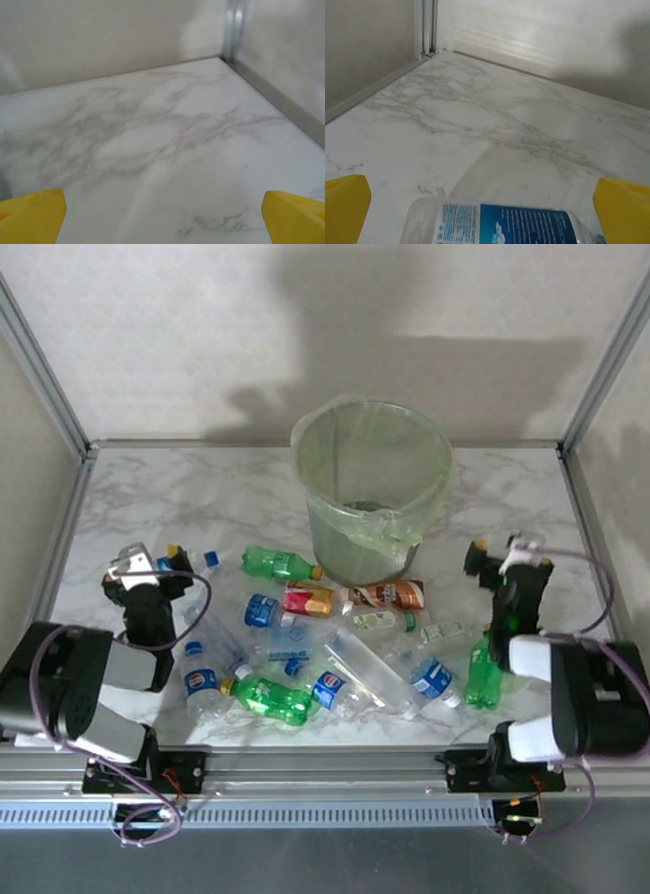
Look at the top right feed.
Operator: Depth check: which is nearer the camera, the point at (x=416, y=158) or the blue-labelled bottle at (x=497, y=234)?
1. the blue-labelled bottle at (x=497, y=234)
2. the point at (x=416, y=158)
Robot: 1.
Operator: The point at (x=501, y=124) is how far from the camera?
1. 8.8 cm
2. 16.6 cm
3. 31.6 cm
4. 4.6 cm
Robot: 3.
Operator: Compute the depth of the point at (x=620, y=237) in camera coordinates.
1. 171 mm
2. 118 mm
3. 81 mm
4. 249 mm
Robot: 3.
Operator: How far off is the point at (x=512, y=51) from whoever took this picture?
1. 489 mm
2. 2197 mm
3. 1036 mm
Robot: 1.
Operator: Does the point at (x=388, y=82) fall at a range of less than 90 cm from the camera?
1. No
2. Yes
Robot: 2.
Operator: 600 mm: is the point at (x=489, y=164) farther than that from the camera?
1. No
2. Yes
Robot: 1.
